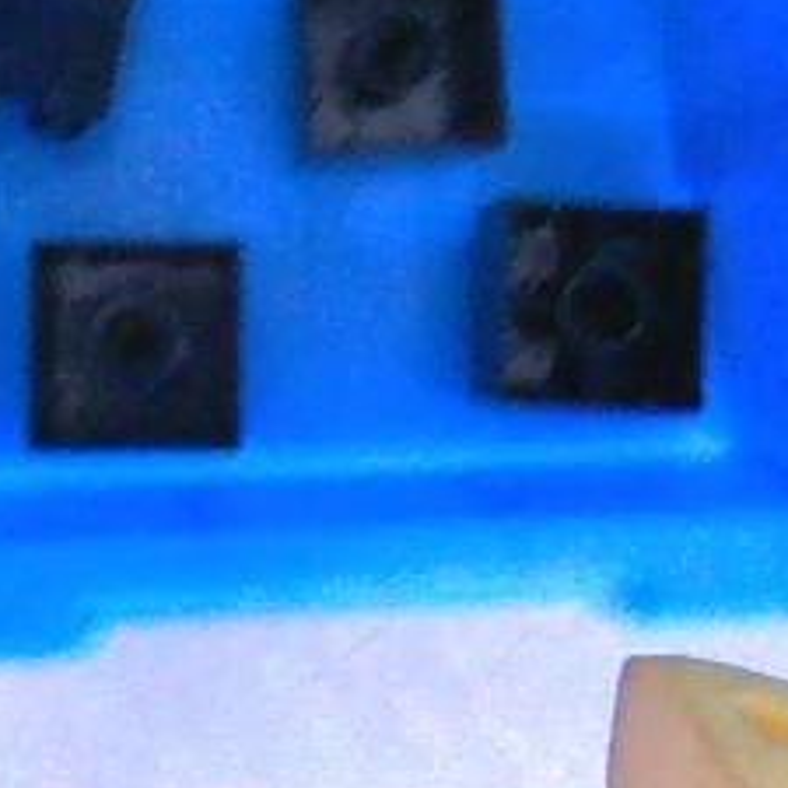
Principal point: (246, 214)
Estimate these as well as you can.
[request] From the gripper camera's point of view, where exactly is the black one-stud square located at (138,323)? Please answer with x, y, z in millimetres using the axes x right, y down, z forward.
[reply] [-16, 16, 205]
